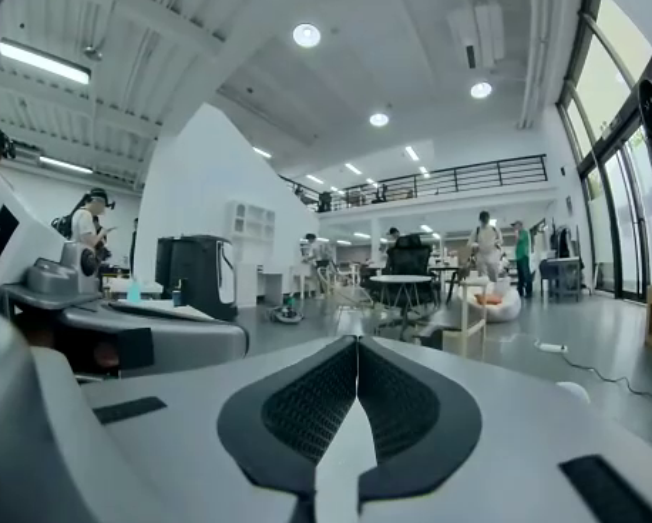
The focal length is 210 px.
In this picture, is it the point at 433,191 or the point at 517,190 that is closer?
the point at 517,190

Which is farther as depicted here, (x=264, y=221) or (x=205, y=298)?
(x=264, y=221)

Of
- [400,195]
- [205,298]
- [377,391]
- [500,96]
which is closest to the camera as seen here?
[377,391]

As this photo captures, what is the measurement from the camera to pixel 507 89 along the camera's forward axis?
2.828m

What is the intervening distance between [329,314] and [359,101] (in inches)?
196.28

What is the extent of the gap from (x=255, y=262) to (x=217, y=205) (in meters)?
1.232

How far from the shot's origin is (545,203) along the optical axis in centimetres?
325.5

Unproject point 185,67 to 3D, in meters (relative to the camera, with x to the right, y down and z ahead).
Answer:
(-1.478, -1.805, 1.480)

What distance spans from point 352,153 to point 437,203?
286.4 cm

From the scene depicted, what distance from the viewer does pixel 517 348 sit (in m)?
1.417

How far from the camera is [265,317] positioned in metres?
3.183

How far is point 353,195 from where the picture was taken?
6.468m

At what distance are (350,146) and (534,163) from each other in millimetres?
4970

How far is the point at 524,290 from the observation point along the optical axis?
3.322 metres

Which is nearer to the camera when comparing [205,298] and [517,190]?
[205,298]

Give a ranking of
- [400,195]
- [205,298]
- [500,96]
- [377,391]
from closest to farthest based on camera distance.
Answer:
[377,391] < [205,298] < [500,96] < [400,195]

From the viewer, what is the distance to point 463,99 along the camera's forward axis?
3.571 meters

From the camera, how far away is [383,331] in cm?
225.6

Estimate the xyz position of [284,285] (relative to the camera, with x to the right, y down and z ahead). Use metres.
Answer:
(-0.855, 0.497, 4.461)

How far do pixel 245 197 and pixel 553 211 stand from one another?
6545mm

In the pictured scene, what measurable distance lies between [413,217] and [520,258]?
2.890 meters

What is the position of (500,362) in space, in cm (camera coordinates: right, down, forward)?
(129.0, 83.3, 128.8)

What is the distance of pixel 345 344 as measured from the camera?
105 millimetres
